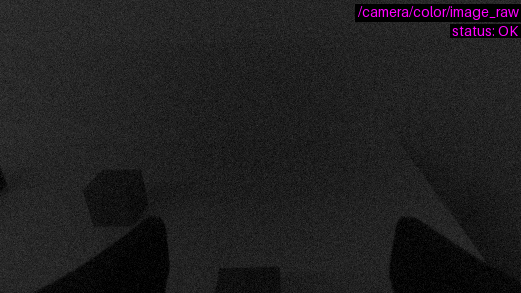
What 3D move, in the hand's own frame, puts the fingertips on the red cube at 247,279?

left 17 millimetres / down 129 millimetres / forward 136 millimetres

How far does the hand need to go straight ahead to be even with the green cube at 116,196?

about 283 millimetres

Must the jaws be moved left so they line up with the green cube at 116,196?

yep

